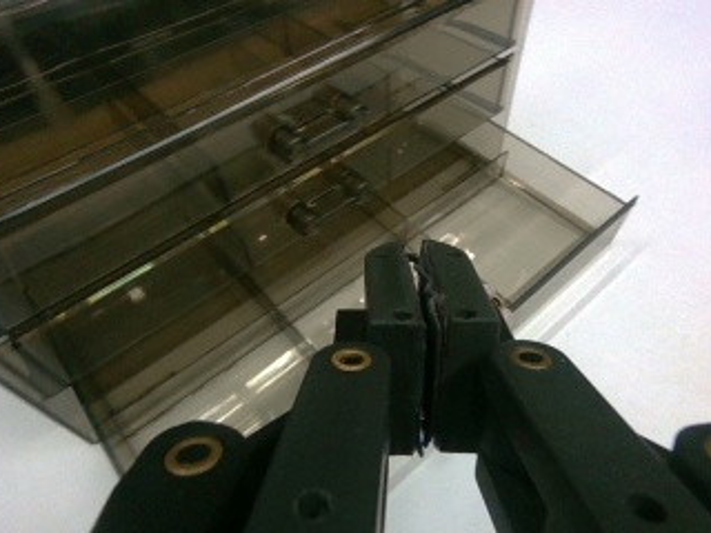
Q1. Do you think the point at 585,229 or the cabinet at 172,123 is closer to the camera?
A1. the cabinet at 172,123

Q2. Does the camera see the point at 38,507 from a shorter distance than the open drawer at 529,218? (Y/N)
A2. Y

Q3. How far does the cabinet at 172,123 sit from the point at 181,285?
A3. 0.055 meters

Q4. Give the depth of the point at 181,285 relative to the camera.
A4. 0.165 meters

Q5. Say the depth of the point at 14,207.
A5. 0.118 meters

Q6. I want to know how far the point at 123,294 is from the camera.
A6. 0.151 meters

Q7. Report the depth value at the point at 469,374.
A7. 0.077 meters

